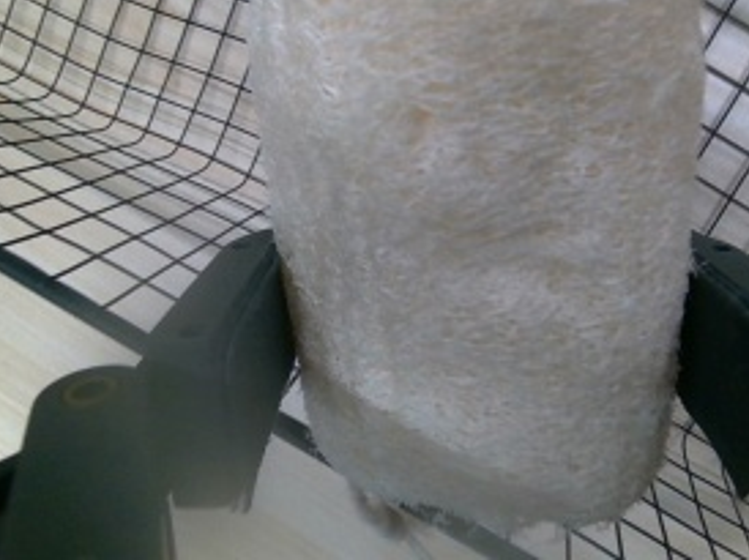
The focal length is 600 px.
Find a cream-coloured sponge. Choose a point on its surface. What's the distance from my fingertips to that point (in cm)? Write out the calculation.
Where the fingertips would meet: pixel (467, 266), depth ≈ 11.2 cm
Cream-coloured sponge: pixel (479, 45), depth ≈ 6.0 cm
Forward = object depth − fingertip depth = 6.0 − 11.2 = -5.2 cm
Right of the fingertips ≈ -0.3 cm
Down from the fingertips ≈ -2.5 cm
Total distance = √(forward² + right² + down²) = √((-5.2)² + (-0.3)² + (-2.5)²) = 5.8 cm
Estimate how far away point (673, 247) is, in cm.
7.2
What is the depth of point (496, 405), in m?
0.08
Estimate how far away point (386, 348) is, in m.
0.08
